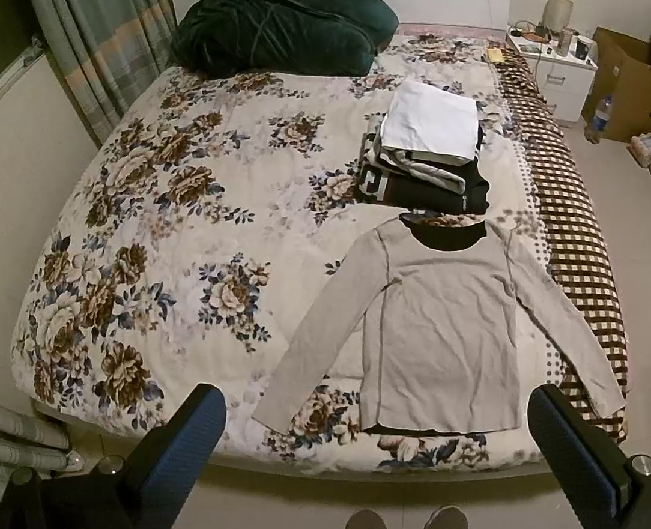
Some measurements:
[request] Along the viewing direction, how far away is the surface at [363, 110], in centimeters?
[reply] Maybe 109.5 centimeters.
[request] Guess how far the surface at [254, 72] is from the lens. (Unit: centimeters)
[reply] Maybe 131.1 centimeters.
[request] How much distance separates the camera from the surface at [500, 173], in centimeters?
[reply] Somewhere near 86.3 centimeters.
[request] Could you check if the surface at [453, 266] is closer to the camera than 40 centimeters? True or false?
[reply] false
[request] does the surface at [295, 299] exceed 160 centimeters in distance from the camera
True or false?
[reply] false
